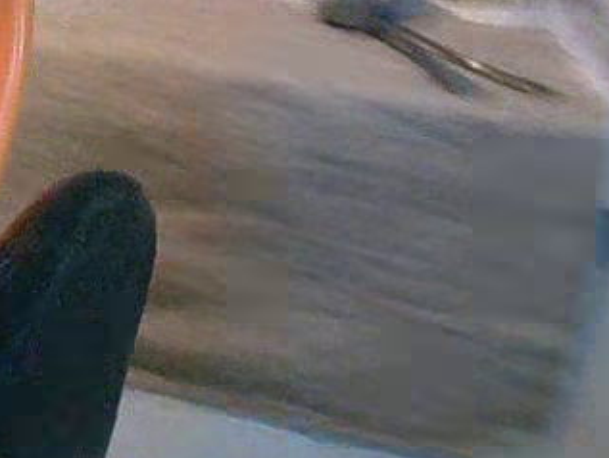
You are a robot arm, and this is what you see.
Question: Is the point at x=129, y=4 more than 71 centimetres from where the picture was taken? Answer yes or no.
Answer: No

Question: Determine whether the point at x=246, y=399 is positioned at a distance of less than 100 centimetres from the camera. Answer yes or no.
Answer: Yes

Question: Compare the depth of the point at x=83, y=395 and the point at x=454, y=135; which is closer to the camera?
Answer: The point at x=83, y=395

Question: camera to the point at x=542, y=193 distance pls
In cm, please. Say it as you would aloud.
Answer: Thirty centimetres

